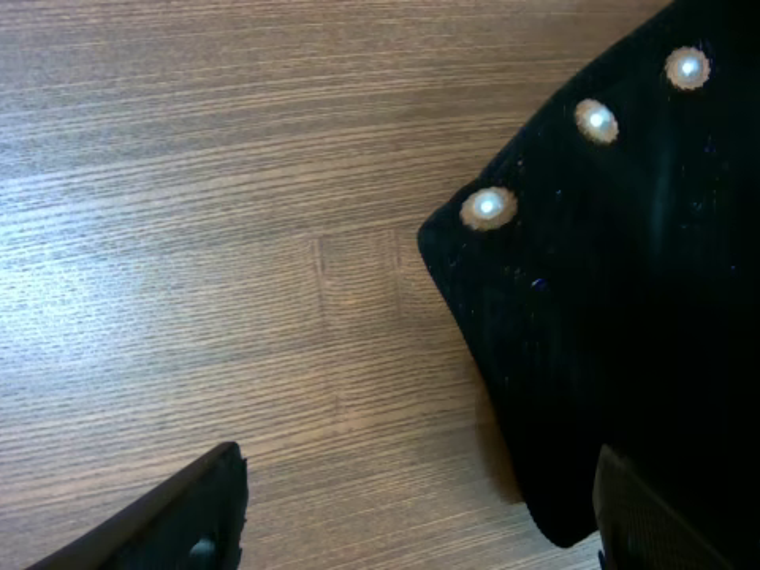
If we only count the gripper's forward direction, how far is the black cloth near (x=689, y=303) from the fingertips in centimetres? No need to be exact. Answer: Estimated 16cm.
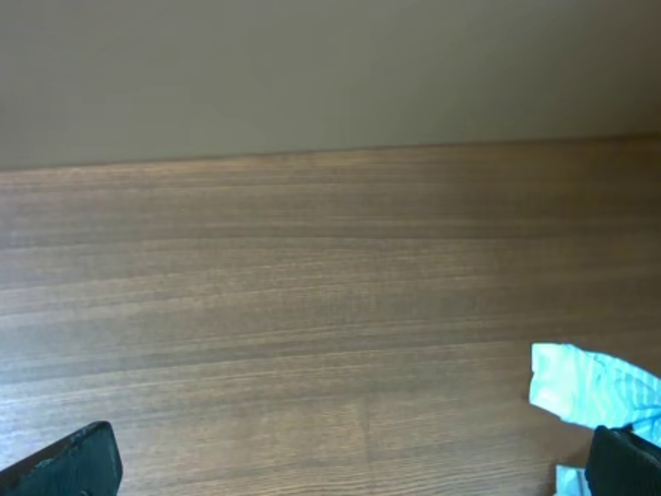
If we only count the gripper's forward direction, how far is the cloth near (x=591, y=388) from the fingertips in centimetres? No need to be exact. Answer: Estimated 31cm.
